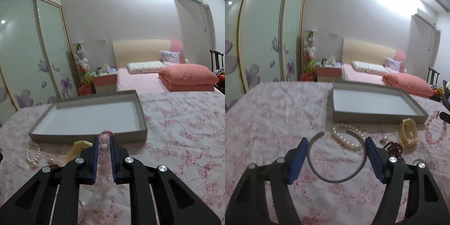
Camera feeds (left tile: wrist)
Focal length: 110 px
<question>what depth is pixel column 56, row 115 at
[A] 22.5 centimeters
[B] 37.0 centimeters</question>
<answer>[B] 37.0 centimeters</answer>
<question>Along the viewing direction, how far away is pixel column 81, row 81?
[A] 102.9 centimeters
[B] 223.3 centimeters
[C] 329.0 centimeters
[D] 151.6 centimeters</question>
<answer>[B] 223.3 centimeters</answer>
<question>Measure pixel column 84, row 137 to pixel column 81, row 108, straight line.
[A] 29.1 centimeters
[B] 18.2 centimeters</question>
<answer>[B] 18.2 centimeters</answer>
